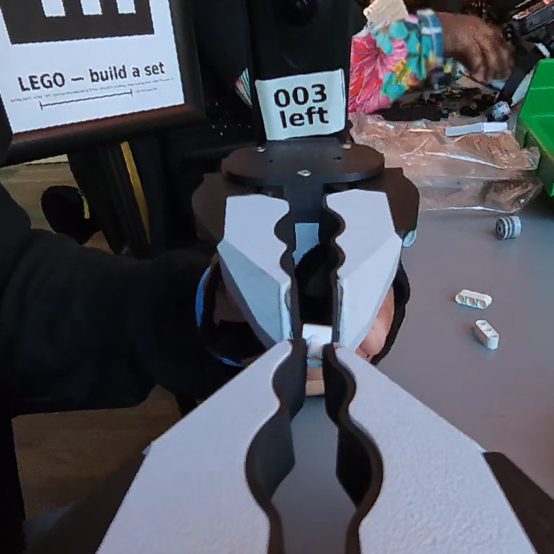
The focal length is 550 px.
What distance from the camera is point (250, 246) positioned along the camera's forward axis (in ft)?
0.644

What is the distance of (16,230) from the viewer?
394 millimetres

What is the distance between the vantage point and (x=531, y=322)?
352 mm

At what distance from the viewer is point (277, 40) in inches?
10.06

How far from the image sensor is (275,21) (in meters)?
0.250
